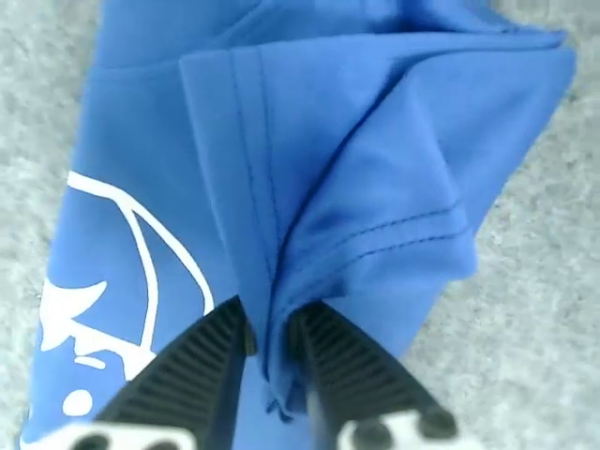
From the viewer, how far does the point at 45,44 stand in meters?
0.14

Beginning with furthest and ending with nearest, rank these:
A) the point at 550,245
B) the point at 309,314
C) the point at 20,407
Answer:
the point at 20,407 > the point at 550,245 > the point at 309,314

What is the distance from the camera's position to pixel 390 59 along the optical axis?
11.1 centimetres

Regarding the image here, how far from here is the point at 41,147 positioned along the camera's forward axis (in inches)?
5.83

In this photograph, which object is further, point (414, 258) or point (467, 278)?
point (467, 278)

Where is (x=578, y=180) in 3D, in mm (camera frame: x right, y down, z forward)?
(89, -14, 134)

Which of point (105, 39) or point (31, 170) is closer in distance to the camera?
point (105, 39)

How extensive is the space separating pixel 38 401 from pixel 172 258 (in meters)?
0.07

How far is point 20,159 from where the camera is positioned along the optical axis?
150 millimetres

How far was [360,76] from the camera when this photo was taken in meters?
0.11

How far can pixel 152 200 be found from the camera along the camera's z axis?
0.425ft

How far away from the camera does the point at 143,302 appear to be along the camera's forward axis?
140 millimetres

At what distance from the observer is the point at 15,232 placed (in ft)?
0.51

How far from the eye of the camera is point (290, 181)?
12.1cm

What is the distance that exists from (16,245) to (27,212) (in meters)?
0.01

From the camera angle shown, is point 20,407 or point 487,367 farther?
point 20,407

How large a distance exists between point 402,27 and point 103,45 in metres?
0.09

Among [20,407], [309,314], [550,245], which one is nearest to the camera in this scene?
[309,314]

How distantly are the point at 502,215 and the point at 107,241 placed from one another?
12.7cm

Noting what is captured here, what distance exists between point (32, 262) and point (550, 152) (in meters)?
0.18

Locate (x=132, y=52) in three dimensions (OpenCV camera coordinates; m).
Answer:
(-0.047, -0.049, 0.121)

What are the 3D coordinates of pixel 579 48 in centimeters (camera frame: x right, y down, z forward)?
(8.4, -5.3, 12.6)
